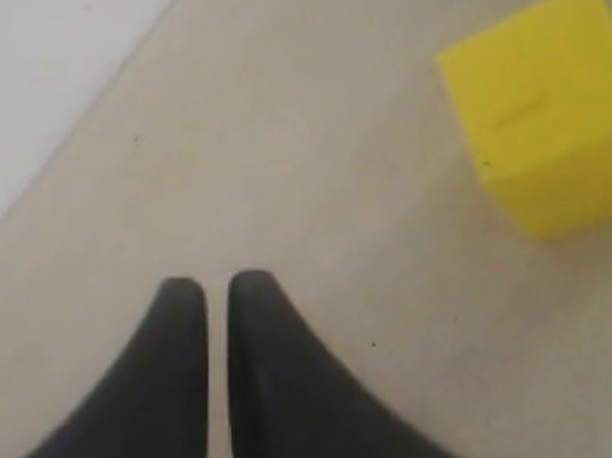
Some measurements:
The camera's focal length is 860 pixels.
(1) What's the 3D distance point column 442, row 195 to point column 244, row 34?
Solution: 187 mm
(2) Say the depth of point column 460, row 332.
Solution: 374 mm
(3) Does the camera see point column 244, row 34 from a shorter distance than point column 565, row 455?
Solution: No
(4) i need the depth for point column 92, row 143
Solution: 555 mm
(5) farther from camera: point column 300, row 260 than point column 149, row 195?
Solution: No
